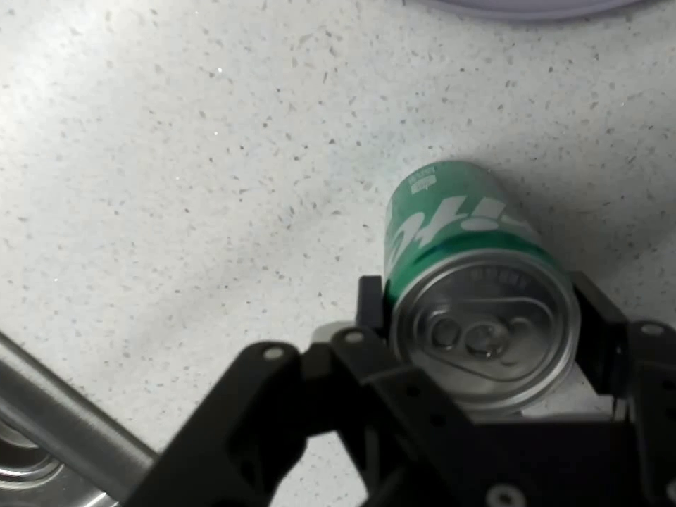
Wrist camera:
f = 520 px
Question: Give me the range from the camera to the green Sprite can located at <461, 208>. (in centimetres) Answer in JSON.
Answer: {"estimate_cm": 16.1}

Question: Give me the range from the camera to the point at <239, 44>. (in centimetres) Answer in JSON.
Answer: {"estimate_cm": 21.3}

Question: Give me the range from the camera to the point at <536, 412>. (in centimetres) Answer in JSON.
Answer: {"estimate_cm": 27.2}

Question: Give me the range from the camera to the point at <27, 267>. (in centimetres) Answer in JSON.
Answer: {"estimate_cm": 26.0}

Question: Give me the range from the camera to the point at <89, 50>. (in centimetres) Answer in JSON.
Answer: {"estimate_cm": 21.9}

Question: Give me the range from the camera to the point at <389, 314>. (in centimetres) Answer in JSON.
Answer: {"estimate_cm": 14.5}

